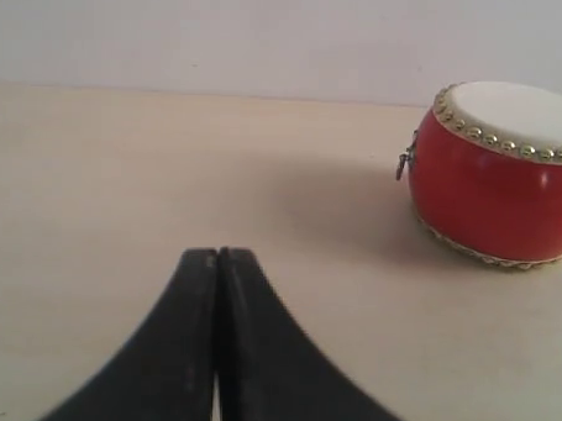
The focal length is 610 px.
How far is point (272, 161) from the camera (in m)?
0.582
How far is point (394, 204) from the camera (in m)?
0.525
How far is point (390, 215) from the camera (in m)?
0.510
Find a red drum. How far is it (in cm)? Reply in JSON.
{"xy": [511, 172], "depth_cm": 41.1}
